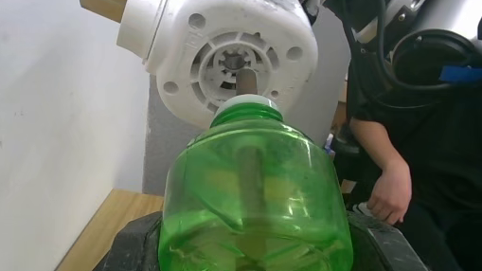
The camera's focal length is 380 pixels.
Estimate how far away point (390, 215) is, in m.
0.854
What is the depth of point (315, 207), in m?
0.074
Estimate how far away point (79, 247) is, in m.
0.460
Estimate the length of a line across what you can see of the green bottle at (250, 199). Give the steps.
Physical size ≈ 3.8 cm
Opposite edges: (165, 199), (341, 199)
Size in pixels = 341 - 165 = 176 px
